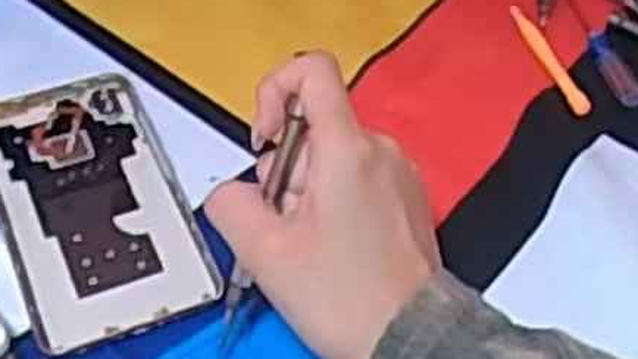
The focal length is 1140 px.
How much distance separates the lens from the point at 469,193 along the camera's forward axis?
513mm

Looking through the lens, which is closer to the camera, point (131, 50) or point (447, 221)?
point (447, 221)

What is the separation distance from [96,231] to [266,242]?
127 mm

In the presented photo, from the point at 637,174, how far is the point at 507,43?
10.4 cm

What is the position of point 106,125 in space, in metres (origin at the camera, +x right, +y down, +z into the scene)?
(-0.098, -0.025, 0.551)

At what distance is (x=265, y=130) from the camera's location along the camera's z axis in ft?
1.408

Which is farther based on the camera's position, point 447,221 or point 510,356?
point 447,221

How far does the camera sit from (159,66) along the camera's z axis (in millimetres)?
580

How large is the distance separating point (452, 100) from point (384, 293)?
17.2 cm

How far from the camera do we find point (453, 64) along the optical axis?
0.564 meters

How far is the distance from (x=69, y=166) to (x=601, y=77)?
254 millimetres

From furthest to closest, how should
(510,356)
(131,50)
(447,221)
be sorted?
(131,50), (447,221), (510,356)

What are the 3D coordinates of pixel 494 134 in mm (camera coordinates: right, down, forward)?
(82, -21, 530)

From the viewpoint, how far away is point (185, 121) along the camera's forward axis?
0.552 m

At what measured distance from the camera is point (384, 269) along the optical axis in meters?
0.401

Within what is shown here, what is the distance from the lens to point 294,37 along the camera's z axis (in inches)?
23.33

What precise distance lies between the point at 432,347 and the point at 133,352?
132mm

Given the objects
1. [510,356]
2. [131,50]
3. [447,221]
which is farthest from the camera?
[131,50]

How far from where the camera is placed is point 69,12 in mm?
616

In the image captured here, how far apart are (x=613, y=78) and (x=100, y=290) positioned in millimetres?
258

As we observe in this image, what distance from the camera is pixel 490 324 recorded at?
0.402m

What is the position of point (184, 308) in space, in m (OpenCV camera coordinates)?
(-0.054, 0.052, 0.475)
